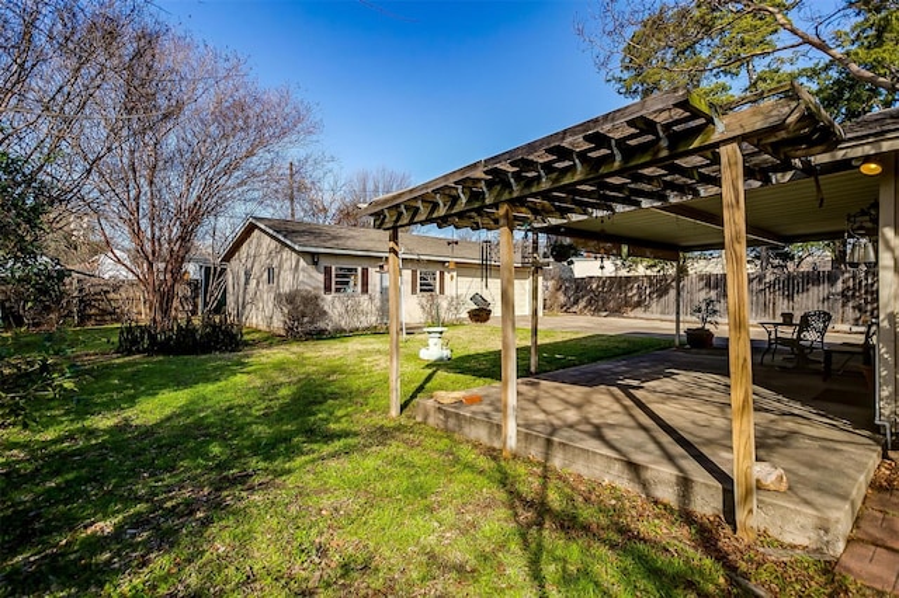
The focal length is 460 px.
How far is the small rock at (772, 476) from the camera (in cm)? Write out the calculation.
Endpoints: (754, 476), (786, 476)
True size ≈ 20.0 cm
Size in pixels = 786 - 754 = 32 px
Depth = focal length * true size / size in pixels = 460 * 20.0 / 32 = 287.5 cm
